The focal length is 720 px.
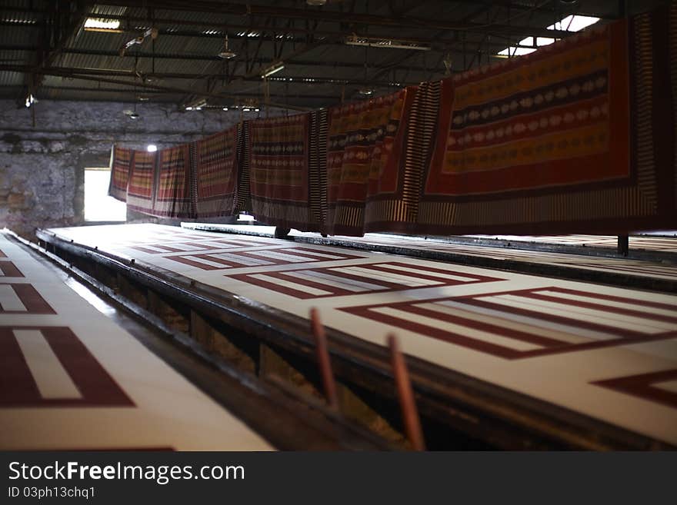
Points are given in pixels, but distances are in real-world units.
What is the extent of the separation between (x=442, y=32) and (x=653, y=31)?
1349cm

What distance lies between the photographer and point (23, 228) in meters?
20.6

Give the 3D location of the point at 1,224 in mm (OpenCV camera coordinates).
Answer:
(-9575, -786, 20391)

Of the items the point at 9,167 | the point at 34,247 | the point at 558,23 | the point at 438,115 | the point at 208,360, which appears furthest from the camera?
the point at 9,167

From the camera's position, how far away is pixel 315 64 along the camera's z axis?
17.8 meters

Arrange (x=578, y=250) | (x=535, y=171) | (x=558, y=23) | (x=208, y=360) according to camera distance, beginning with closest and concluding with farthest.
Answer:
(x=208, y=360) → (x=535, y=171) → (x=578, y=250) → (x=558, y=23)

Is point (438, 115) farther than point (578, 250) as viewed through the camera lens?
No

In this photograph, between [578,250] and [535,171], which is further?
[578,250]

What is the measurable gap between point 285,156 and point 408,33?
1028cm

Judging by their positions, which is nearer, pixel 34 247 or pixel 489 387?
pixel 489 387

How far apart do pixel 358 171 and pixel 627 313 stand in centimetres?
231

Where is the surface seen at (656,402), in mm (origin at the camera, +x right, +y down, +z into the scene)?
(802, 378, 1812)

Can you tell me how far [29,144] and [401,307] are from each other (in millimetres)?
19965

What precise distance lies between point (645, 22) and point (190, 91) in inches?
551

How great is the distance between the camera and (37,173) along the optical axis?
20875 millimetres

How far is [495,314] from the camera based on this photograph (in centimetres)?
312

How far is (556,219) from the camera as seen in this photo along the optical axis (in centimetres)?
343

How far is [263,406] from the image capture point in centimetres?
186

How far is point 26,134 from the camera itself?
20.7 metres

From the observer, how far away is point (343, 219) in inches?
201

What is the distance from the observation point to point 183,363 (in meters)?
2.33

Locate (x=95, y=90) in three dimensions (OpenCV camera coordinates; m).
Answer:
(-6.61, -4.41, 19.52)
